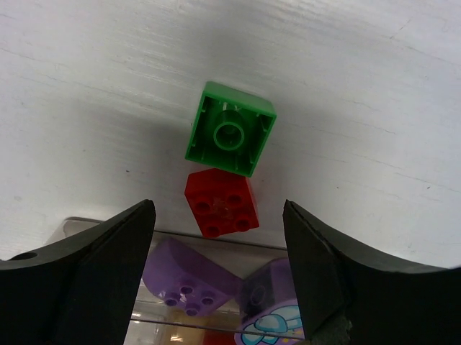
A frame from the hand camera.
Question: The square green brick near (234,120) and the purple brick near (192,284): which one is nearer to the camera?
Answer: the square green brick

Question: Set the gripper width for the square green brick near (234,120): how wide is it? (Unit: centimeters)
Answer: ~3.1 cm

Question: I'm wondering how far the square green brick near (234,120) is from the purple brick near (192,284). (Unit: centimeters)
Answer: ~10.6 cm

